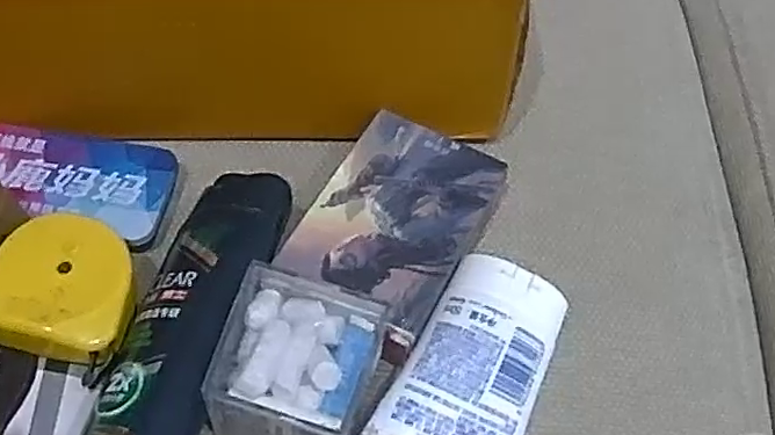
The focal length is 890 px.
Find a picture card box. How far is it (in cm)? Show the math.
Location: (389, 216)
Edge pixels: (333, 176), (458, 260)
Apparent size = √((458 − 333)² + (260 − 176)²) = 151 px
True size ≈ 5.9 cm
Depth = focal length × true size ÷ apparent size = 890 × 5.9 ÷ 151 = 34.8 cm
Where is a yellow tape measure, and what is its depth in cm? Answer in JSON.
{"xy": [52, 291], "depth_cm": 28.2}
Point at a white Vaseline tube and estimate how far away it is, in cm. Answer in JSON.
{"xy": [446, 418], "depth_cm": 29.2}
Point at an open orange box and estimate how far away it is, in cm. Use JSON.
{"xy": [157, 24], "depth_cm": 31.7}
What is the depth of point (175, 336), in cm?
27.8
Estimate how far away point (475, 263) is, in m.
0.325
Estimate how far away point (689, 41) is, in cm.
46.8
